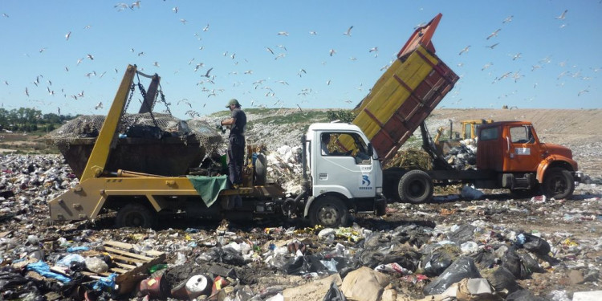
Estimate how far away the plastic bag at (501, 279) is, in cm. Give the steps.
Edges: (496, 268), (514, 291)
Actual span: about 29.5 cm
Apparent span = sqrt((514 - 496)^2 + (291 - 268)^2) = 29 px
Focal length: about 470 px
Distance = focal length * actual span / apparent span = 470 * 29.5 / 29 = 478.1 cm
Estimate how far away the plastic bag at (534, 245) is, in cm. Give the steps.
Edges: (517, 238), (550, 249)
Actual span: about 44.1 cm
Apparent span = sqrt((550 - 517)^2 + (249 - 238)^2) = 35 px
Distance = focal length * actual span / apparent span = 470 * 44.1 / 35 = 592.2 cm
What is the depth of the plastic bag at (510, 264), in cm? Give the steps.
Edges: (512, 247), (513, 275)
Actual span: about 31.9 cm
Apparent span = sqrt((513 - 512)^2 + (275 - 247)^2) = 28 px
Distance = focal length * actual span / apparent span = 470 * 31.9 / 28 = 535.5 cm
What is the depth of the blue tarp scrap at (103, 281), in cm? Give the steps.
Edges: (92, 286), (116, 284)
Actual span: about 24.7 cm
Apparent span = sqrt((116 - 92)^2 + (286 - 284)^2) = 24 px
Distance = focal length * actual span / apparent span = 470 * 24.7 / 24 = 483.7 cm
